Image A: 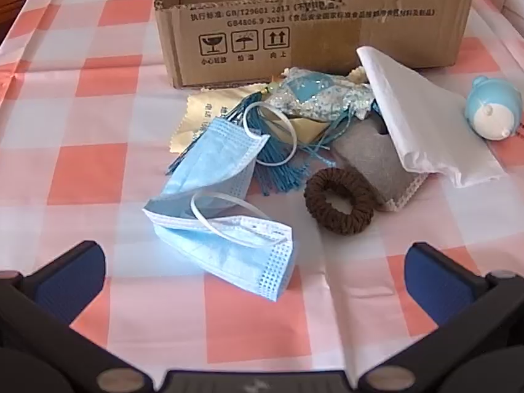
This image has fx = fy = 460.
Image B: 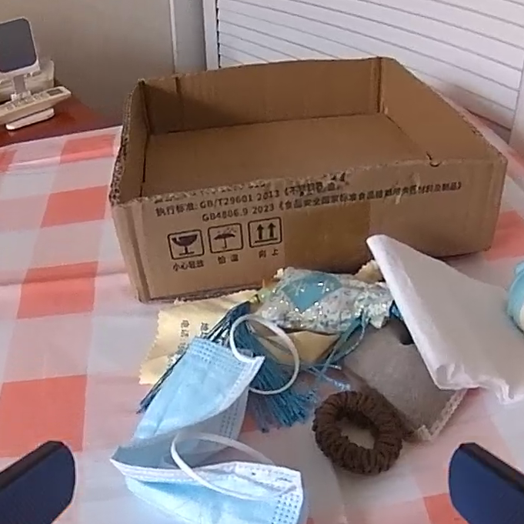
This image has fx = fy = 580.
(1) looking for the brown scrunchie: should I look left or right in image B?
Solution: right
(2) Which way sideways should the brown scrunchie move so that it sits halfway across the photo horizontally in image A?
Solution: left
